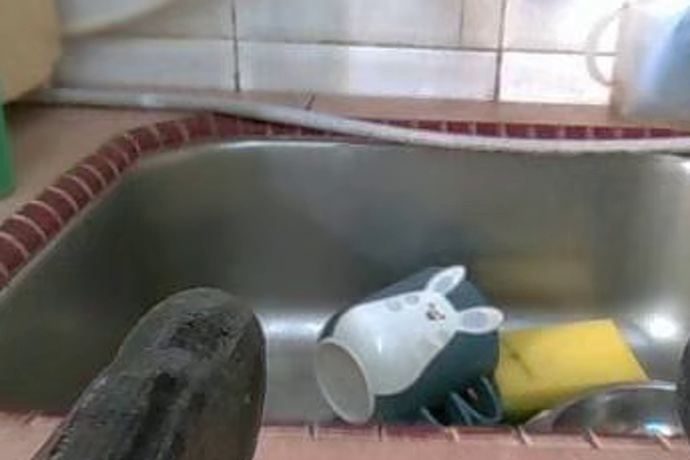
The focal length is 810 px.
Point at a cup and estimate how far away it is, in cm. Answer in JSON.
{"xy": [402, 350], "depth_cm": 46.5}
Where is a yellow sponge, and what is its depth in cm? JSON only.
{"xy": [558, 362], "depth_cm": 51.9}
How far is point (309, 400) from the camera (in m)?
0.510
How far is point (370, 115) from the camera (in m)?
0.546
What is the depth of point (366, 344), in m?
0.462
